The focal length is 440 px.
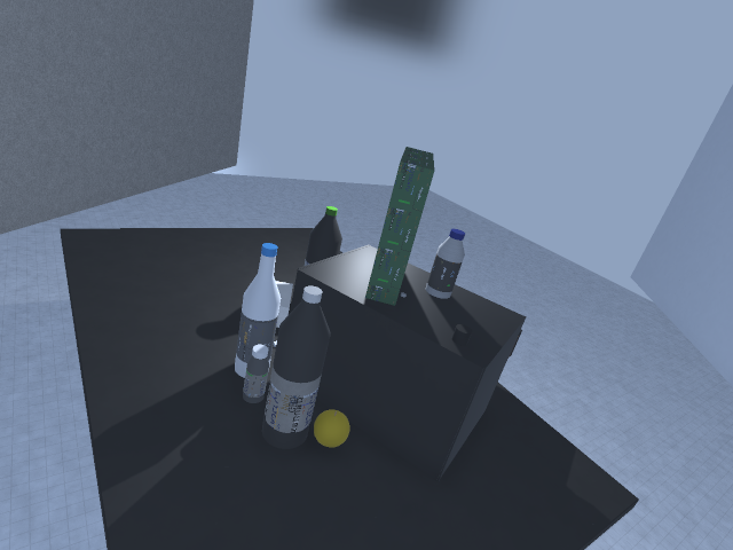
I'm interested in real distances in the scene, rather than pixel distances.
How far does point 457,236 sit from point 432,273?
0.094 m

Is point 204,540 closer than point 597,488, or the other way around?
point 204,540

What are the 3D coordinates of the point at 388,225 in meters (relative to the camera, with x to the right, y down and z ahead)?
(0.040, -0.088, 0.775)

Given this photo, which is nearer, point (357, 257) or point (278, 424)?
point (278, 424)

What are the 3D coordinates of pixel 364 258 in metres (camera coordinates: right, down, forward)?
(-0.004, -0.039, 1.017)

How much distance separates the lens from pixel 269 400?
78.2cm

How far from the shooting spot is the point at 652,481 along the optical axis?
2123 mm

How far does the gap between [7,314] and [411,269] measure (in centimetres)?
219.4

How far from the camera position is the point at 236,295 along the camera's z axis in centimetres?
125.4

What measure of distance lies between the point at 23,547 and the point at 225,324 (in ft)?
3.068

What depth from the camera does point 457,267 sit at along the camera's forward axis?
0.891m

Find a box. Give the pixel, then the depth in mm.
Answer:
(401,225), 772 mm

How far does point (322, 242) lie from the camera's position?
1147mm

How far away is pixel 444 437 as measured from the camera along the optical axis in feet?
2.570

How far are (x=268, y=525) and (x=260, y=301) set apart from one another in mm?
394

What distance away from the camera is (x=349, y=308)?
83.3 cm

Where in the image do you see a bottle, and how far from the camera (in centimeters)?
(259,311), 88.1 centimeters

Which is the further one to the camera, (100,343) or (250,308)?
(100,343)

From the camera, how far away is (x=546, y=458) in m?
0.939
